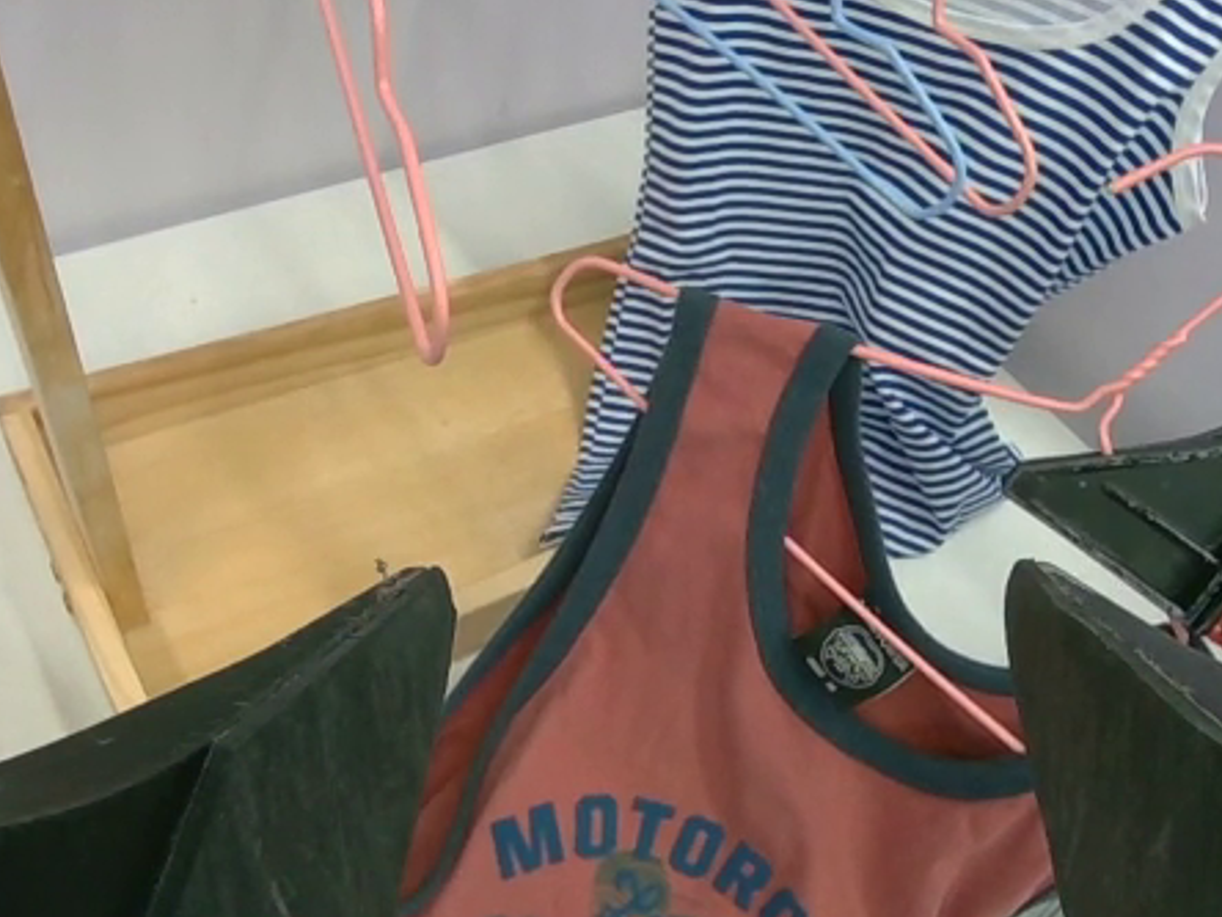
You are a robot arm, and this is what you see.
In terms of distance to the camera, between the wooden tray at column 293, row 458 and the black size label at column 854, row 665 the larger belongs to the wooden tray.
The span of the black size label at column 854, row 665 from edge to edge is 4cm.
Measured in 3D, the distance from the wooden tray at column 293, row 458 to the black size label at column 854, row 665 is 40cm.
